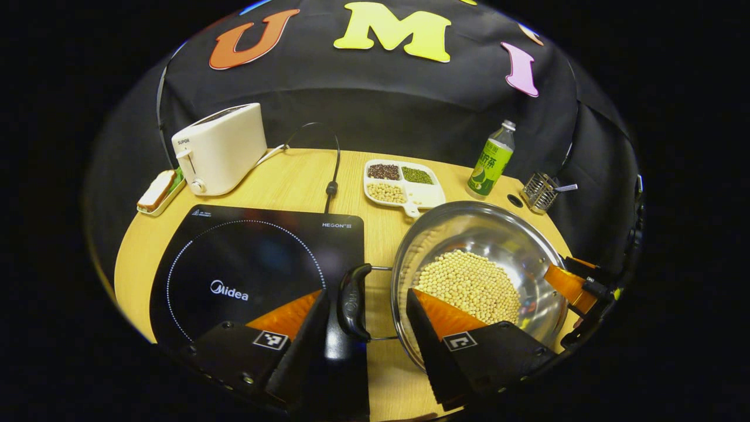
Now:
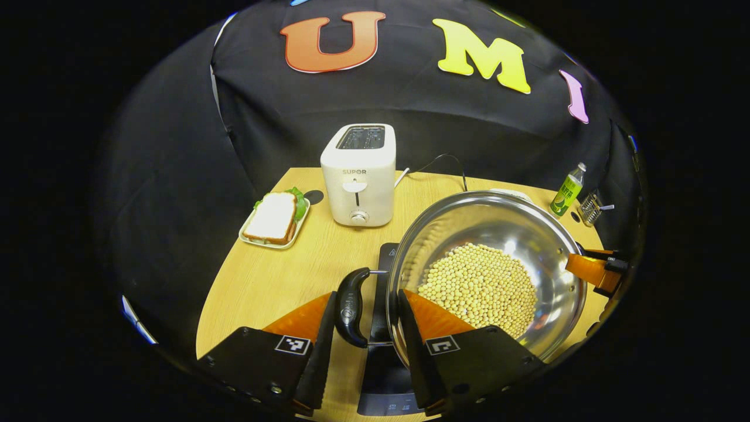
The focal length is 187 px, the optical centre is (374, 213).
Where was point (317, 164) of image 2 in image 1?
hidden
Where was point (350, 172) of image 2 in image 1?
[181, 142]
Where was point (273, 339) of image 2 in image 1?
on the gripper
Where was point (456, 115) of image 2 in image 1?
[348, 89]
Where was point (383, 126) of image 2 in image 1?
[247, 104]
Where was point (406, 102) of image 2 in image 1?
[295, 82]
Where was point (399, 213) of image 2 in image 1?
[245, 184]
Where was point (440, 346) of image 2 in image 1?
on the gripper
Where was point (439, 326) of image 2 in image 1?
on the gripper
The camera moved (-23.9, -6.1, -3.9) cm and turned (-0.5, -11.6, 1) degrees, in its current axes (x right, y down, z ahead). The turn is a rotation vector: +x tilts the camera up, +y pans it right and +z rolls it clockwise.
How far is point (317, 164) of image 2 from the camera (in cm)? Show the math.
Same point in image 1: hidden, so can't triangulate
Depth ≈ 56.1 cm
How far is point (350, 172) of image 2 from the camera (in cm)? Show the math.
Same point in image 1: (181, 142)
Lens distortion: too large to triangulate
Depth ≈ 25.0 cm
